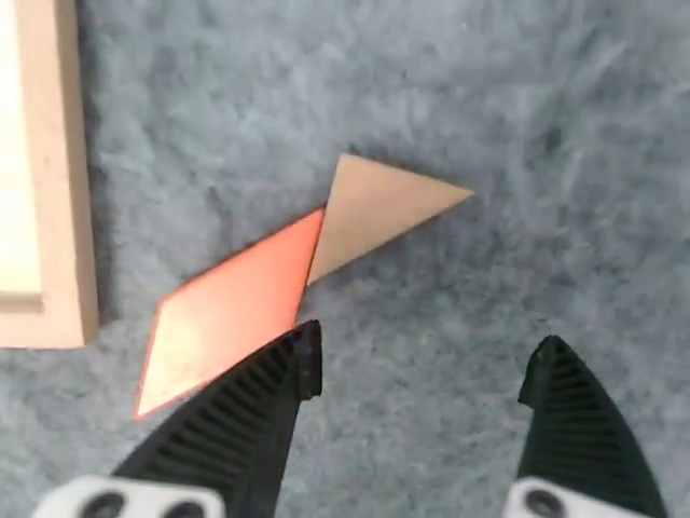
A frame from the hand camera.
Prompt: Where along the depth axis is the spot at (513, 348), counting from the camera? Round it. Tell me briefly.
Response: Close to 14 cm.

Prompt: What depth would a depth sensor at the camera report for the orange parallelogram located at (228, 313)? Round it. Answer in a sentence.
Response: It's 13 cm away.

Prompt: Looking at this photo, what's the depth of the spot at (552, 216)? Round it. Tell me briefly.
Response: 13 cm, roughly.

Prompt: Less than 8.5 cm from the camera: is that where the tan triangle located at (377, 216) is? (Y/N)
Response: N

